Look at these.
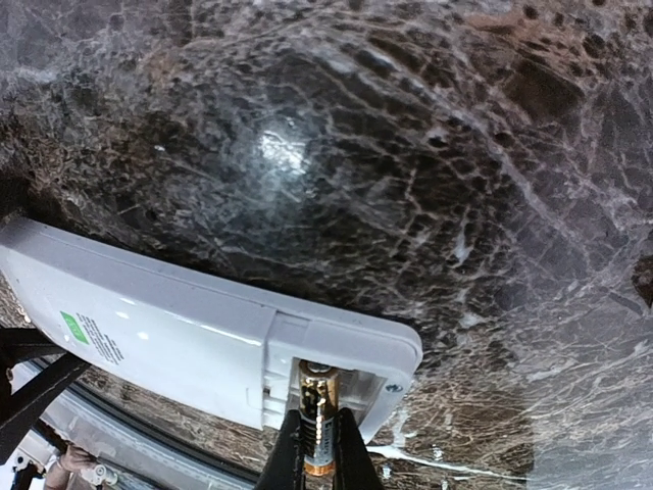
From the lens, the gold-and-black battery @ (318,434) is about 3 inches away.
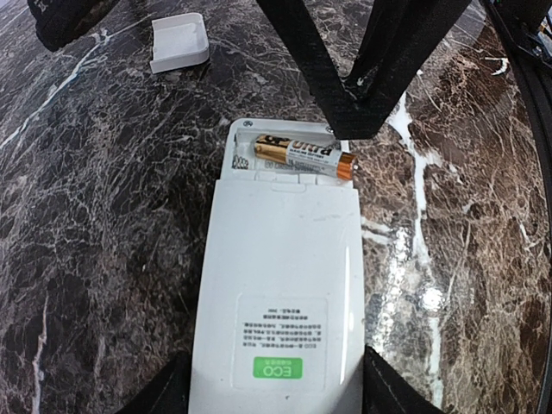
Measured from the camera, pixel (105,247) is 4 inches away.
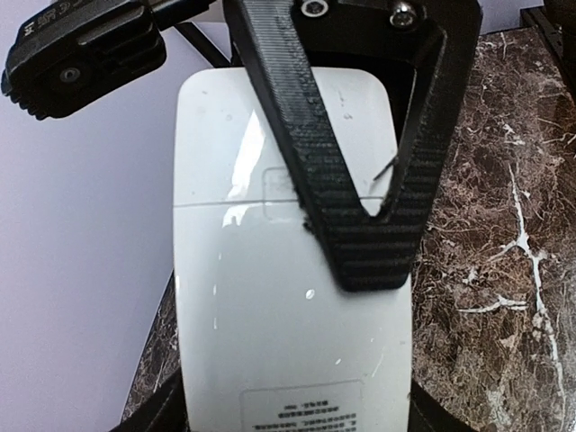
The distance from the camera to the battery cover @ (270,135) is 3 inches.
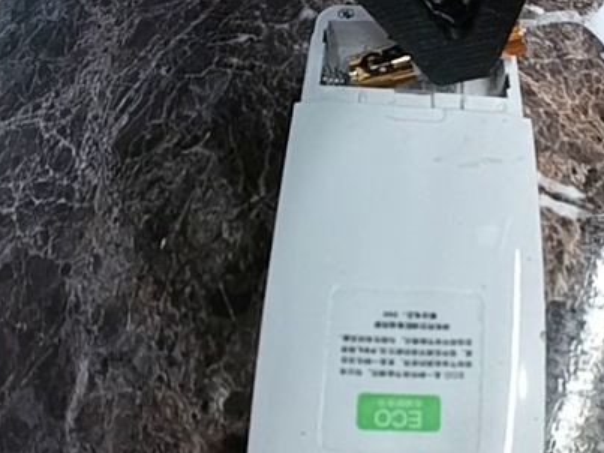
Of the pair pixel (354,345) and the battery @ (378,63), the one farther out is the battery @ (378,63).
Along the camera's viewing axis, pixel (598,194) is 4 inches out.
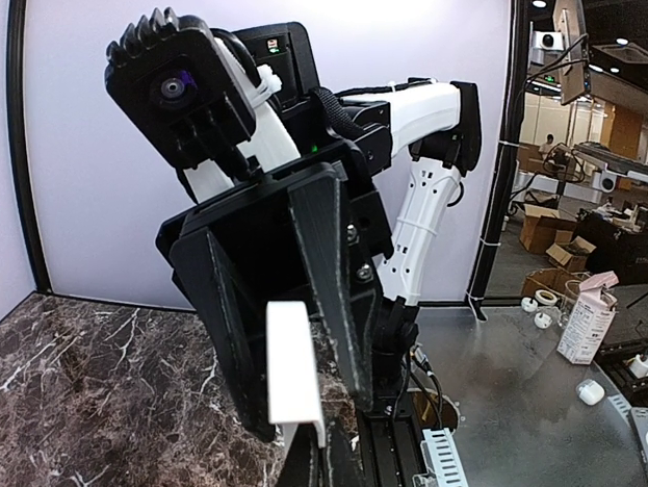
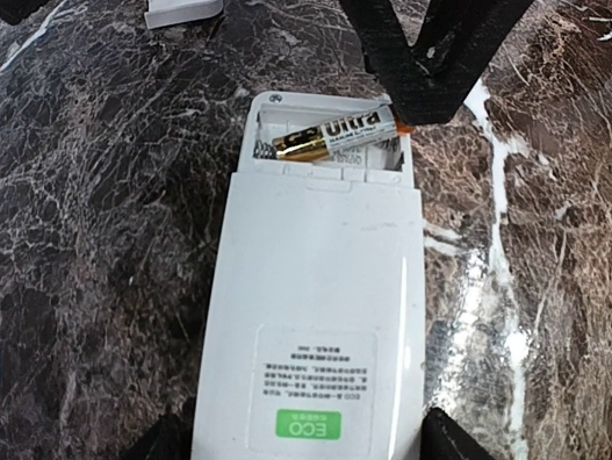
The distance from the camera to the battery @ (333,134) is 5 inches.
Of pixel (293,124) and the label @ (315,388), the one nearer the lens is the label @ (315,388).
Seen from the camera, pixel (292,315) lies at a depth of 4 inches.
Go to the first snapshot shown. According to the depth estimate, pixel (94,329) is 3 inches from the camera.
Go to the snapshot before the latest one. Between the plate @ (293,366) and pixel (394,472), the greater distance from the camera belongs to pixel (394,472).
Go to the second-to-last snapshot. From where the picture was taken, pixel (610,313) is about 19 inches away.
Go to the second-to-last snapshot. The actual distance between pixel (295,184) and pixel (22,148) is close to 32 inches.
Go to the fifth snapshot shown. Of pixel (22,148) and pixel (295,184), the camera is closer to pixel (295,184).
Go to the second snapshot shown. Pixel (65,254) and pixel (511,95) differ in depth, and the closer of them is pixel (65,254).
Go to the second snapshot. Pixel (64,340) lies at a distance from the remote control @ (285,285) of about 4 inches.
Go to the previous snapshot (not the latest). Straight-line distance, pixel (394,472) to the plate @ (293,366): 15 inches.
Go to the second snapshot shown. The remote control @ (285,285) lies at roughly 4 inches from the camera.
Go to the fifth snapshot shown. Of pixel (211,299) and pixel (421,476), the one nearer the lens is pixel (211,299).
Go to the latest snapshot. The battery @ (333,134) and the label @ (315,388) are 3 inches apart.
